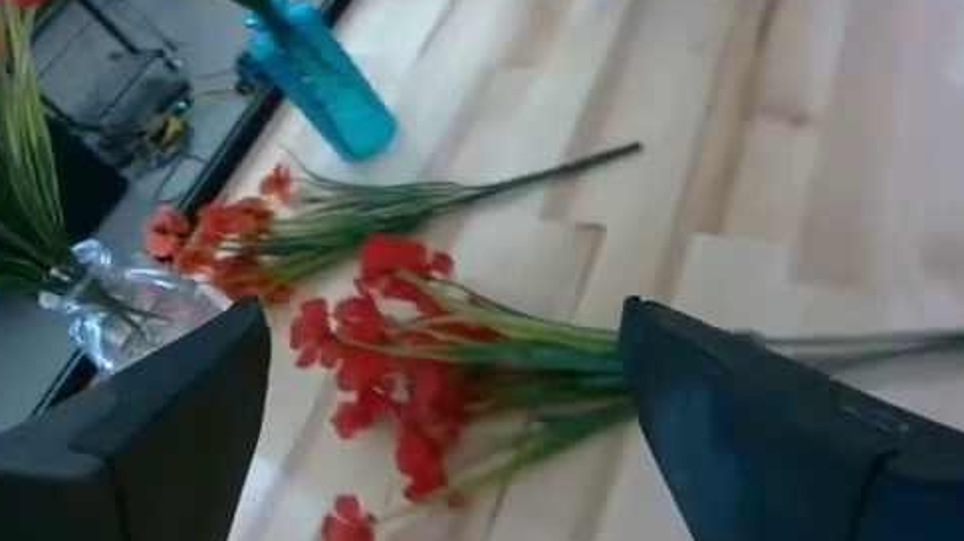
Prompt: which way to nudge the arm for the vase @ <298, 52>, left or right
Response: Left.

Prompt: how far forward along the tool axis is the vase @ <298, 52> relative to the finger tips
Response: 342 mm.

